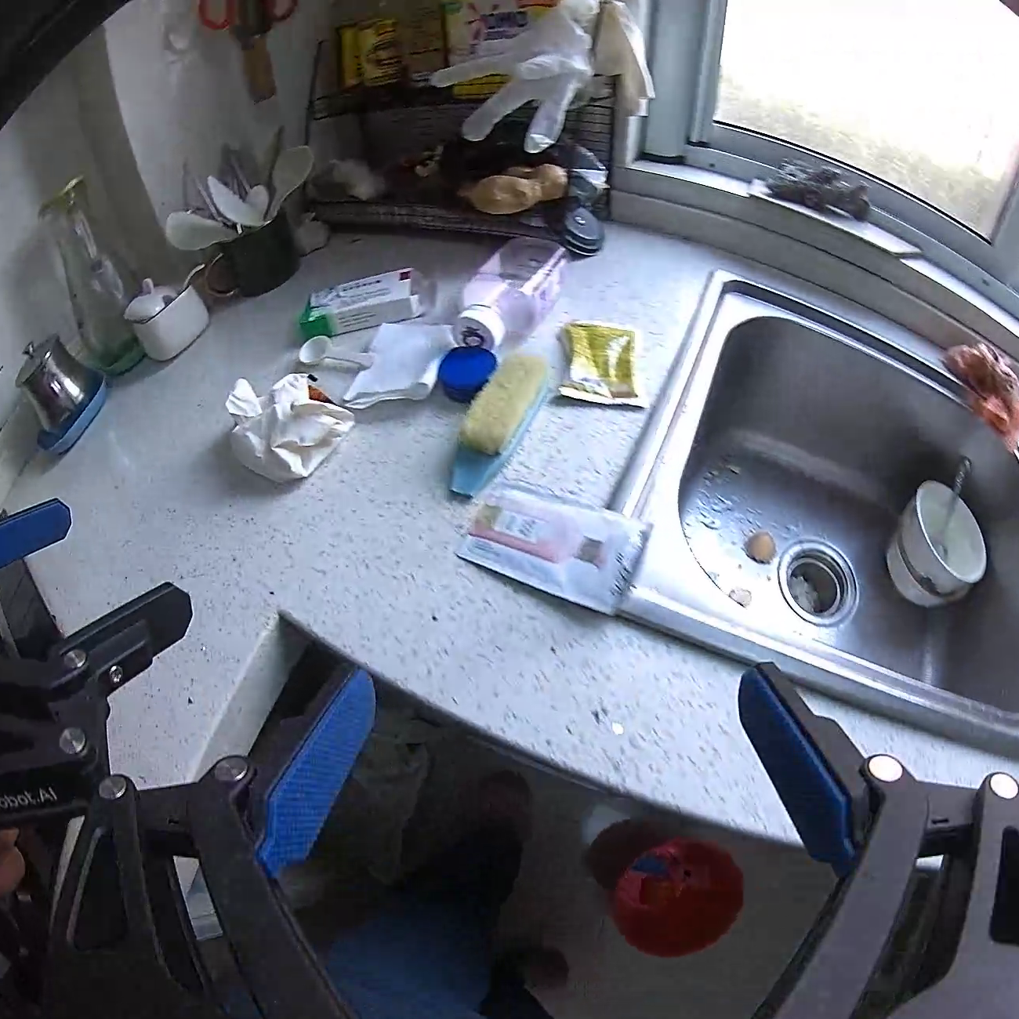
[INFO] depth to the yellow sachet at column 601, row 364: 35.1 cm
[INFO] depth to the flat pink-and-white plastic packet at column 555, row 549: 27.0 cm
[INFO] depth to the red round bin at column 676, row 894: 70.9 cm
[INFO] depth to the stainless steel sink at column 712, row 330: 39.7 cm
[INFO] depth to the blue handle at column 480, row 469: 29.3 cm
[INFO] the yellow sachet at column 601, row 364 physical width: 5.6 cm
